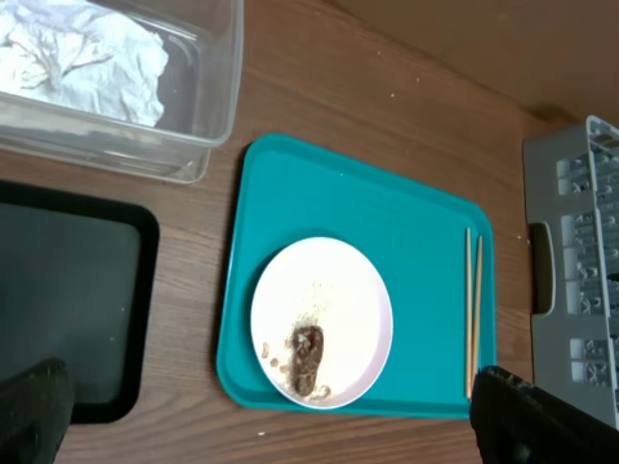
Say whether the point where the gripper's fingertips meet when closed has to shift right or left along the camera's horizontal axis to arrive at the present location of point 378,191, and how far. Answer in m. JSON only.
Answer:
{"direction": "right", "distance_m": 0.100}

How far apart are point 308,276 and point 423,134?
309mm

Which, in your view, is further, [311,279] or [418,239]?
[418,239]

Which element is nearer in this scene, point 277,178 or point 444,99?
point 277,178

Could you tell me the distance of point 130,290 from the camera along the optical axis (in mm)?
383

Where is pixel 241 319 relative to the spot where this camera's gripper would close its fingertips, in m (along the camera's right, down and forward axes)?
(-0.062, 0.057, 0.341)

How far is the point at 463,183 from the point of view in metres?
0.67

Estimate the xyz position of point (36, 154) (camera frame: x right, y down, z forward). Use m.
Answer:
(-0.249, -0.071, 0.360)

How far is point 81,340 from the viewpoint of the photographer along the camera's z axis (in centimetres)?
35.4

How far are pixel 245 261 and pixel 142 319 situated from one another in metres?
0.12

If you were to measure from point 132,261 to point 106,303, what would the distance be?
0.05m

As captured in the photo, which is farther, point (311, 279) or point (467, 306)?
point (467, 306)

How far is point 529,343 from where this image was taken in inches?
26.71

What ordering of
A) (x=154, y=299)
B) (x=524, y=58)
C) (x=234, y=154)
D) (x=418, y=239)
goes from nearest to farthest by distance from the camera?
(x=154, y=299) < (x=234, y=154) < (x=418, y=239) < (x=524, y=58)

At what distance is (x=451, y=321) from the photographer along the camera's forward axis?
596 millimetres

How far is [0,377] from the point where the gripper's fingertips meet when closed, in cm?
34.0

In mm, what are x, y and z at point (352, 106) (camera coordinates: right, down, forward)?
(58, -172, 580)

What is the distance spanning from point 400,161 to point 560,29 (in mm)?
291

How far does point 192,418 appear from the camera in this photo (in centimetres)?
39.2

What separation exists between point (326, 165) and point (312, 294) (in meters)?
0.16

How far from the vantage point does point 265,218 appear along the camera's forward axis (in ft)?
1.55

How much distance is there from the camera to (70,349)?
348 millimetres

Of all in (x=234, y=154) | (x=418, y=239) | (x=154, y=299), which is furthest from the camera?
(x=418, y=239)

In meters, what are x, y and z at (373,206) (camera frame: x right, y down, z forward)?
(0.083, -0.033, 0.561)

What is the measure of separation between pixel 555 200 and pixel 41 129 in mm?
728

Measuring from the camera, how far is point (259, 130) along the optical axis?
0.49 metres

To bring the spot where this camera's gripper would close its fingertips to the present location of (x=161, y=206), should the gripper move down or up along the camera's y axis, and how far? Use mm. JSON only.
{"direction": "up", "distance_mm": 60}
